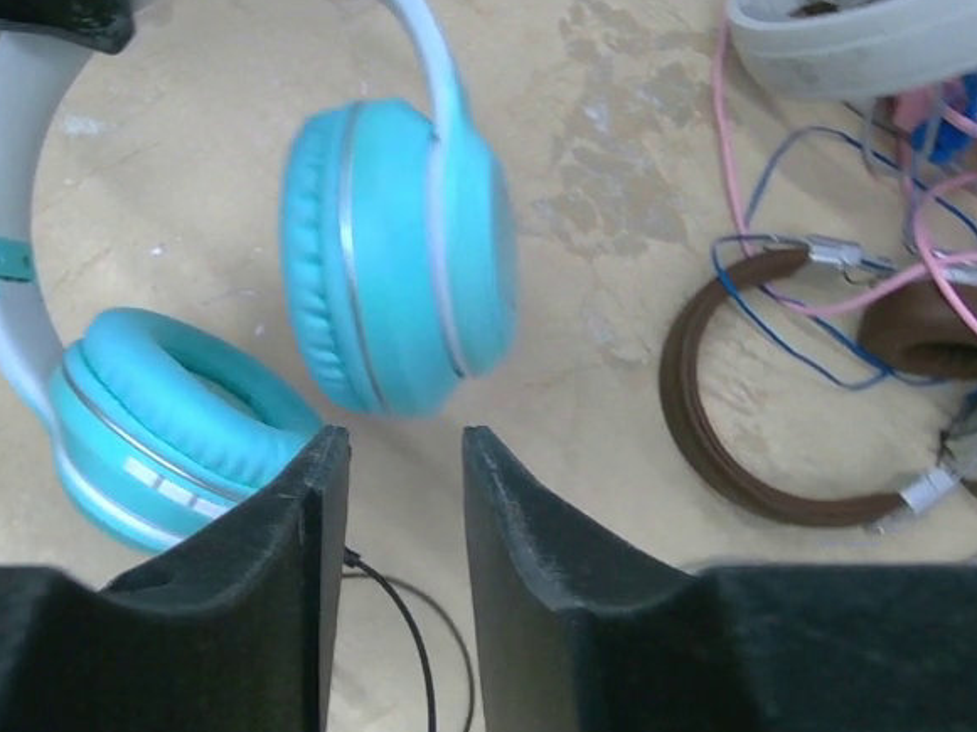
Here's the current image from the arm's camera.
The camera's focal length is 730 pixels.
Horizontal move in the image needed to bring the headband seen at (x=891, y=46) to the teal-and-white headphones seen at (x=396, y=219): left.
In terms of distance from the viewer, the headband seen at (x=891, y=46) is, compared with the teal-and-white headphones seen at (x=396, y=219), farther.
